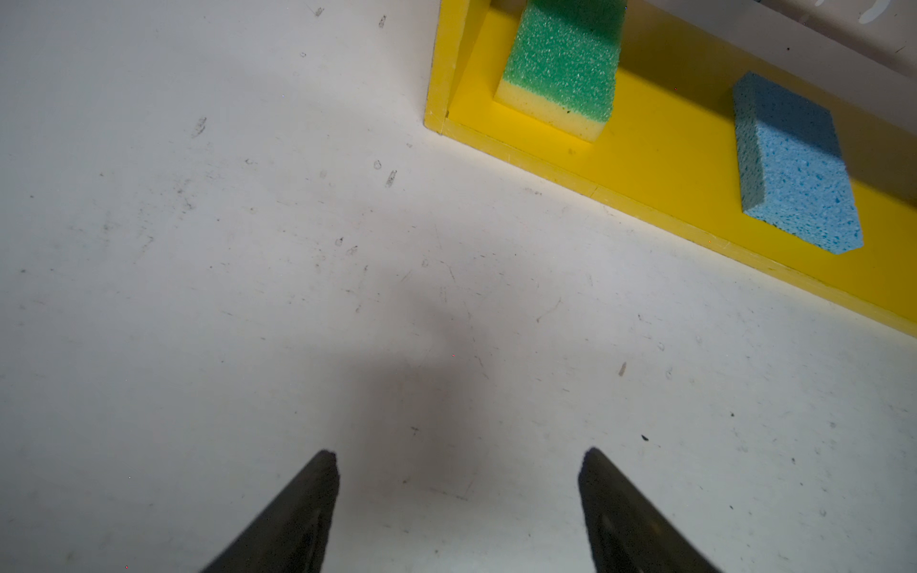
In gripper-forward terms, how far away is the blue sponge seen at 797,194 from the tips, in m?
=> 0.147
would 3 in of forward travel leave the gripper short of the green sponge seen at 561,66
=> yes
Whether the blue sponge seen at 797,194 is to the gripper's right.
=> yes
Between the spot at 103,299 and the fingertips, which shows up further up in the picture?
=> the spot at 103,299
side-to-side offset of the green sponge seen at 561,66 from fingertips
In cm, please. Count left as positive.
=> -6.2
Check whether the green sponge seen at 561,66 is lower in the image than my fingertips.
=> no
